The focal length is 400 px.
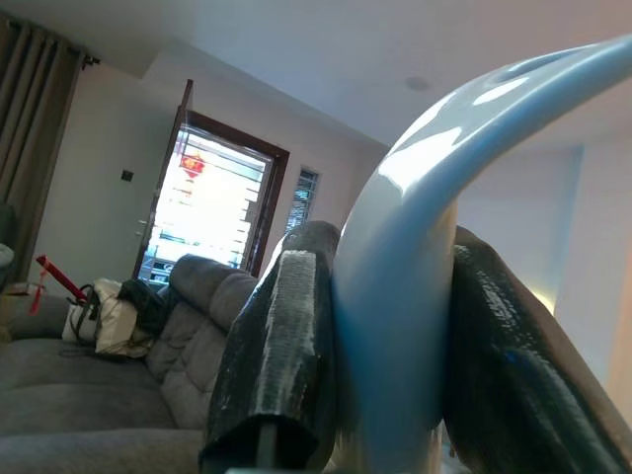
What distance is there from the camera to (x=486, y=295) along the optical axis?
6.1 centimetres

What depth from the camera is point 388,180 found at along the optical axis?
0.211 feet

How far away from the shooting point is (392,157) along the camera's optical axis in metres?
0.068

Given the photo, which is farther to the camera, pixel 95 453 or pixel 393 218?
pixel 95 453

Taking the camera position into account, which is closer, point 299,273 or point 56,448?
point 299,273

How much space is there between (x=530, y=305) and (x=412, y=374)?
21mm

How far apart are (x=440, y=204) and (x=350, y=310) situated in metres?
0.021

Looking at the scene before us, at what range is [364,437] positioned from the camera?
0.219 feet

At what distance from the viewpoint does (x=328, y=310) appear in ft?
0.205

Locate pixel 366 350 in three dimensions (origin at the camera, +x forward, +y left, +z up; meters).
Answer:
(0.063, -0.008, -0.019)

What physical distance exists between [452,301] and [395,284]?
0.040 feet

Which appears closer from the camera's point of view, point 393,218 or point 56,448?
point 393,218

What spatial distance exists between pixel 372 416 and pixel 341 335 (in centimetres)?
1.5

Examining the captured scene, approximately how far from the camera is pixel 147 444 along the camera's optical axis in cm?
90.6

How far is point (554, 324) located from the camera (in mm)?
59

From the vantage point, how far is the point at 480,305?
2.39 inches

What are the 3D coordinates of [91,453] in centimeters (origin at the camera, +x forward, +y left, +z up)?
(85.4, 48.3, -47.6)

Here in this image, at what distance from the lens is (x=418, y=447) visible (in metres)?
0.068

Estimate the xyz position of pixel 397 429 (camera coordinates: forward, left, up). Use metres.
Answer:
(0.067, -0.013, -0.033)
